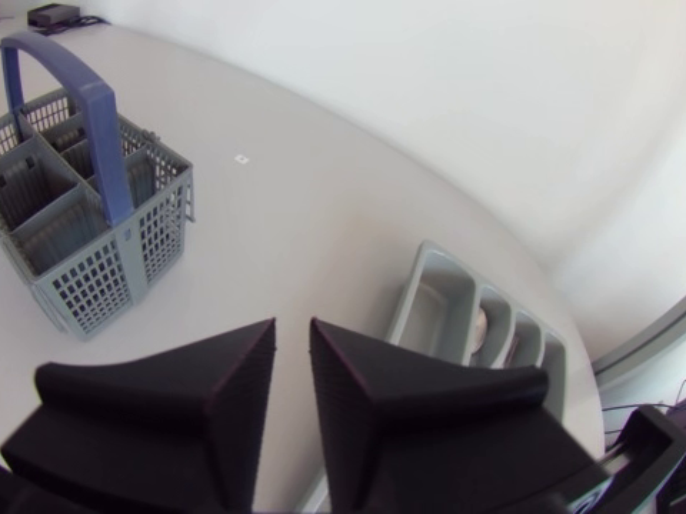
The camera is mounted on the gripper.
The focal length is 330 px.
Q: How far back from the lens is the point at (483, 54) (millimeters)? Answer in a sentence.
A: The camera is separated from the point at (483, 54) by 446 mm.
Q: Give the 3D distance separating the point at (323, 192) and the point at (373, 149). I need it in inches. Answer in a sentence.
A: A straight line from the point at (323, 192) to the point at (373, 149) would be 7.4 in long.
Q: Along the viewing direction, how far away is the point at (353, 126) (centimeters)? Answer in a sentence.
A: Measured from the camera, the point at (353, 126) is 60.7 cm away.
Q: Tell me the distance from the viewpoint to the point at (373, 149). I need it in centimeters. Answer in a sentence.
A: Along the camera's viewing axis, the point at (373, 149) is 57.8 cm out.
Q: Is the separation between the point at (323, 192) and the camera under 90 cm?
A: yes
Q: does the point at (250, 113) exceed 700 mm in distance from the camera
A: no
